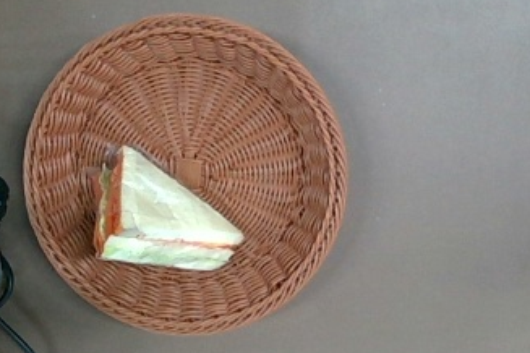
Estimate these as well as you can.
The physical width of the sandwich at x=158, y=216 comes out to 120 mm.
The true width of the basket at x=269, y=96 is 290 mm.
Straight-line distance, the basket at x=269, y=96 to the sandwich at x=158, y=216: 158 mm.
